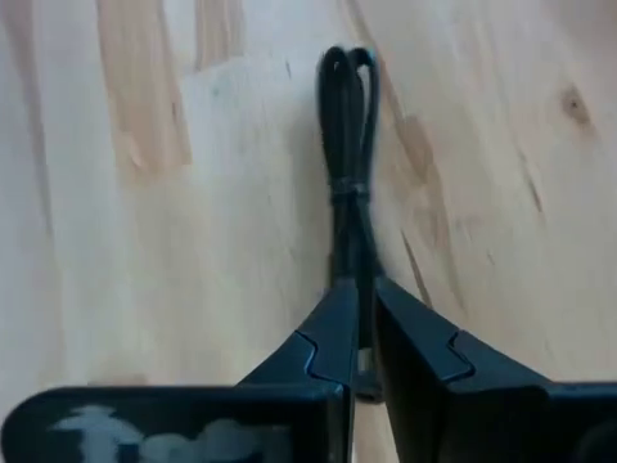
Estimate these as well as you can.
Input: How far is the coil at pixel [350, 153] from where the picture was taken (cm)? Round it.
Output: 17 centimeters.
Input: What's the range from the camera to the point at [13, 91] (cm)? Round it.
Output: 26 centimeters.
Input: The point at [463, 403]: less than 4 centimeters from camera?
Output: No.
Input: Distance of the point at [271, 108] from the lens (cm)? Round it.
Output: 21 centimeters.
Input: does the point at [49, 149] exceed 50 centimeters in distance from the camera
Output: No.
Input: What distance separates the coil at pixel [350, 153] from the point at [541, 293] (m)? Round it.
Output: 0.09 meters.
